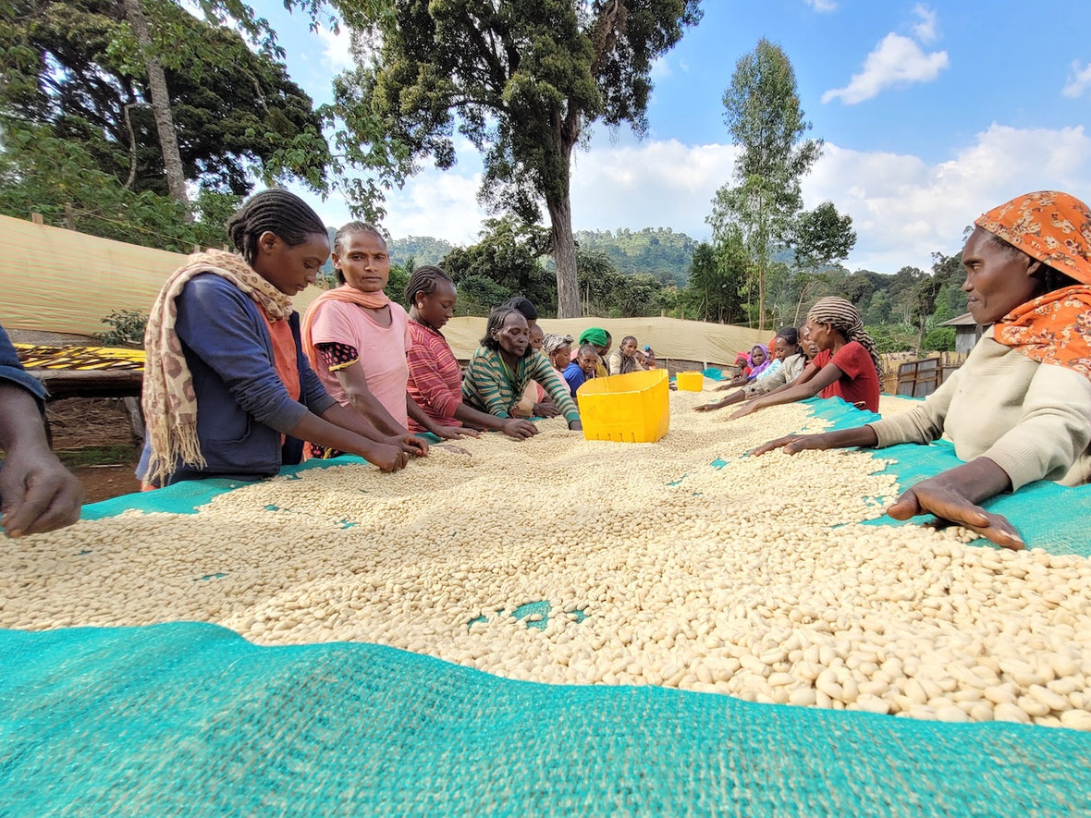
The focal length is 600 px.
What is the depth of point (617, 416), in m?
2.56
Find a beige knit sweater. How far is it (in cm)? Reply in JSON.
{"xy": [1007, 415], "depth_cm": 145.7}
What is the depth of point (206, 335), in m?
1.51
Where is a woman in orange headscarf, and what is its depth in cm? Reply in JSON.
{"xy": [1040, 376], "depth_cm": 137.2}
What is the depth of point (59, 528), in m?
1.25
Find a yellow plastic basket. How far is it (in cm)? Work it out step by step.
Pixel: (625, 407)
Edges: (580, 413), (667, 400)
Span in the image = √((667 − 580)² + (413 − 400)²) = 88 px
Real span ≈ 37.8 cm
Distance = focal length × real span / span in the image = 600 × 37.8 / 88 = 257.7 cm
